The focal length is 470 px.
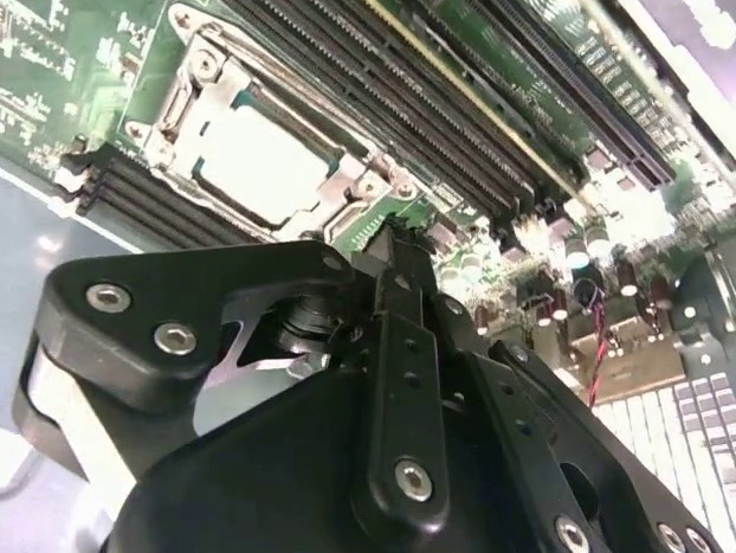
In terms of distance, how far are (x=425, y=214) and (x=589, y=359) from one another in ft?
0.324

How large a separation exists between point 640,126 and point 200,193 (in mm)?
165

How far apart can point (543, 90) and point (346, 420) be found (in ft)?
0.391

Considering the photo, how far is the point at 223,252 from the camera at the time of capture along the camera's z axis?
0.094 meters

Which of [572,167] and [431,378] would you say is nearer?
[431,378]

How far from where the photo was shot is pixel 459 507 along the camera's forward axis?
69 millimetres

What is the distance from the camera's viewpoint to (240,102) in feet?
0.521

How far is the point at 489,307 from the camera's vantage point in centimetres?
22.0

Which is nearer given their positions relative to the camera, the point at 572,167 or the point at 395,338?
the point at 395,338

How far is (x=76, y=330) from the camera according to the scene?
0.213ft

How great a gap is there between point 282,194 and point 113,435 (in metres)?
0.132

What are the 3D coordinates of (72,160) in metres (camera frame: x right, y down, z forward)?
(-0.115, -0.045, 0.180)

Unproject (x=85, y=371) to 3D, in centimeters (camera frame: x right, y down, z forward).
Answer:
(-4.1, 1.4, 6.8)

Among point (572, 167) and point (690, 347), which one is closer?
point (572, 167)

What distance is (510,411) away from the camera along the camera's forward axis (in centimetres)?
8.4

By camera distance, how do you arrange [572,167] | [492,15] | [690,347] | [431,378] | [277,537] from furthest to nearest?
[690,347] → [572,167] → [492,15] → [431,378] → [277,537]

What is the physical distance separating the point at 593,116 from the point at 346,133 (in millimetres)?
79

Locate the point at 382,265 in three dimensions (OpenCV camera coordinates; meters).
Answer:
(0.004, -0.003, 0.133)

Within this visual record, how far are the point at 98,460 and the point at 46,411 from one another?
1.6 centimetres

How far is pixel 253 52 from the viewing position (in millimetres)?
149

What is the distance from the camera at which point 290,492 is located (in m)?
0.061

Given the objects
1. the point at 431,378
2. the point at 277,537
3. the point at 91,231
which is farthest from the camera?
the point at 91,231

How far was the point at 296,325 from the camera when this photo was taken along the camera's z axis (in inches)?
4.41
